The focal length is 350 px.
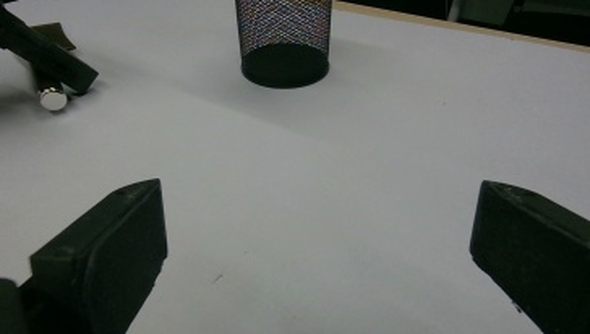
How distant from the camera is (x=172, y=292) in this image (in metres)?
0.164

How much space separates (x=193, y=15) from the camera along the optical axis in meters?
0.444

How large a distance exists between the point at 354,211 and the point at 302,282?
0.055m

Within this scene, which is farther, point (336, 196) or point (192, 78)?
point (192, 78)

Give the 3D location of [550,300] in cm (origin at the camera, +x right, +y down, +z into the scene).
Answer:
(5.2, 2.7, 7.2)

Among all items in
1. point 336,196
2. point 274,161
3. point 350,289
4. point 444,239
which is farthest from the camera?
point 274,161

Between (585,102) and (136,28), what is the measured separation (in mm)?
451

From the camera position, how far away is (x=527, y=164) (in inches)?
9.17

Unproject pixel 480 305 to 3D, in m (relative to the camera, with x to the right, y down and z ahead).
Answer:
(0.084, 0.063, 0.160)

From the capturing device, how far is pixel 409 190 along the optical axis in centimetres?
21.5

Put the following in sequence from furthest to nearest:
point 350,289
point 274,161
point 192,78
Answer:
point 192,78
point 274,161
point 350,289

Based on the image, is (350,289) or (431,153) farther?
(431,153)

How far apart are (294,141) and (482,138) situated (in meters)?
0.134

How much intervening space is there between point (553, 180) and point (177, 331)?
0.232 meters

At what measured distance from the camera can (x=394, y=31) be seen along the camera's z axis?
1.316 feet

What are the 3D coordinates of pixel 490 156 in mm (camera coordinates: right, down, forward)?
(131, -7, 240)

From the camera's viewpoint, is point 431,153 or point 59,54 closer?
point 431,153

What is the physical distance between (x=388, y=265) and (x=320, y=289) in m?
0.037

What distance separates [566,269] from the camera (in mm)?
68

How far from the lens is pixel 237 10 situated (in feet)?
0.947

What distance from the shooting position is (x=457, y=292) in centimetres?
16.5

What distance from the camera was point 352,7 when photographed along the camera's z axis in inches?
20.49
